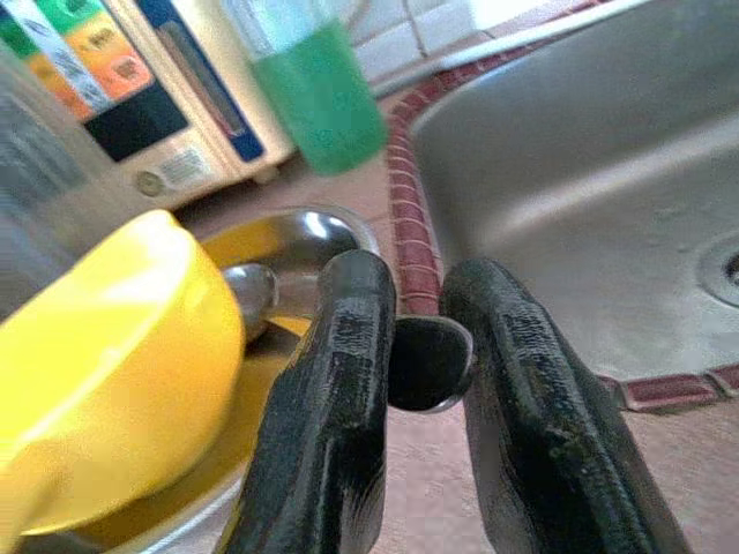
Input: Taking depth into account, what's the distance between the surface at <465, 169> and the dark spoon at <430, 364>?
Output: 325 millimeters
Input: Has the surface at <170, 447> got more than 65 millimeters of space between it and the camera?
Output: Yes
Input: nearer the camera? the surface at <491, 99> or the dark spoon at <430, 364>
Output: The dark spoon at <430, 364>
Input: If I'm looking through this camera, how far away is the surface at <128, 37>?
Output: 260 millimeters
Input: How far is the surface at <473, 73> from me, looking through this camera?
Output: 363 millimeters
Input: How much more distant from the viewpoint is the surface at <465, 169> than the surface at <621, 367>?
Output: 88 millimeters
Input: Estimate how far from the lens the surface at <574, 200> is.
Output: 410 millimeters
